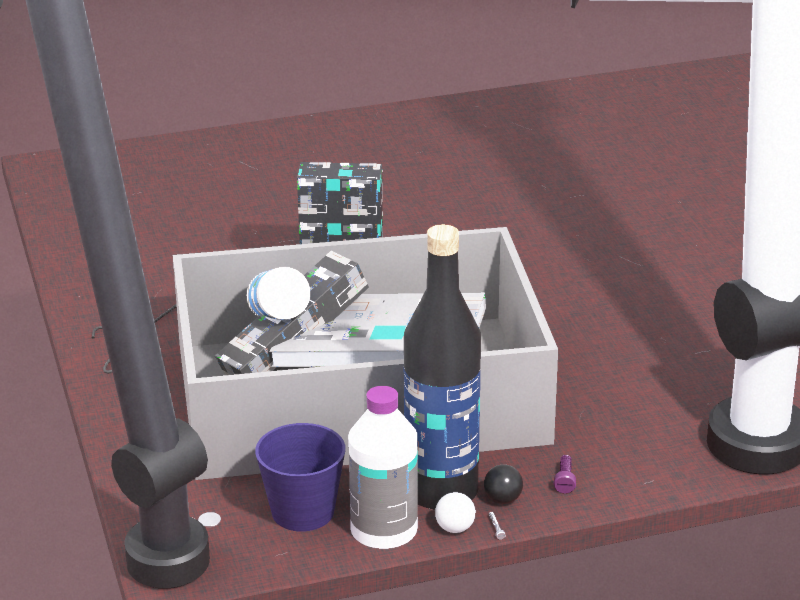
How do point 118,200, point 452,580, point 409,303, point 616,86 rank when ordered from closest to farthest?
point 118,200 → point 409,303 → point 616,86 → point 452,580

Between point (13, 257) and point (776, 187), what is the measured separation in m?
2.524

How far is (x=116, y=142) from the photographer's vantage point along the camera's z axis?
266.2 cm

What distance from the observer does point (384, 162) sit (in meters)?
2.607

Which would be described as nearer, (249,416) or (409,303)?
(249,416)

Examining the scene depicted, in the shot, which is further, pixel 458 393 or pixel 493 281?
pixel 493 281

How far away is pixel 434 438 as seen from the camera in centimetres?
191.4

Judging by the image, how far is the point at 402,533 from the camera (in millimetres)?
1905

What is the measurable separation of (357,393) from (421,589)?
1.251 metres

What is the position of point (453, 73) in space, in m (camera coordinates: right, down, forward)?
(0.134, -0.569, 4.867)

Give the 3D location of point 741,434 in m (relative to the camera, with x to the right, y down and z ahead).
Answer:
(0.354, 0.139, 2.008)

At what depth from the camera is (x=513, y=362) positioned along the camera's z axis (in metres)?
1.991

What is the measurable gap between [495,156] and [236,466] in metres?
0.777

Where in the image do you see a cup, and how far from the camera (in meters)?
(301, 473), 1.971 meters

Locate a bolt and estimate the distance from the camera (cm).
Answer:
(565, 476), 196.9 cm

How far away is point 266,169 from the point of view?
2592 mm

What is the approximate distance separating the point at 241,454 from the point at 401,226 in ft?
1.806

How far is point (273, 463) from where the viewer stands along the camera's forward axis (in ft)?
6.401

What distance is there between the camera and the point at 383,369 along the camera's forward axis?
6.463 feet
